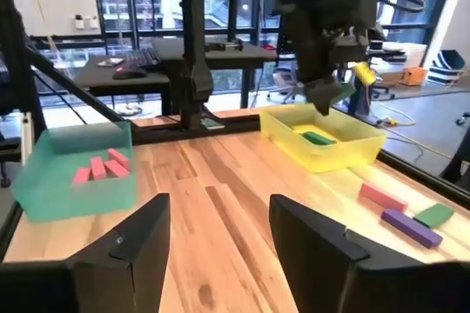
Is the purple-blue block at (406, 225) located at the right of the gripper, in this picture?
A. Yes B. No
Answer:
A
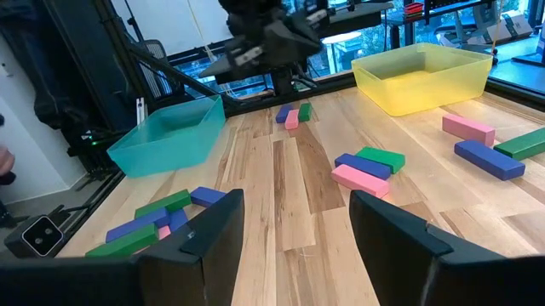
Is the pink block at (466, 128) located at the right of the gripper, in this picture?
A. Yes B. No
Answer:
A
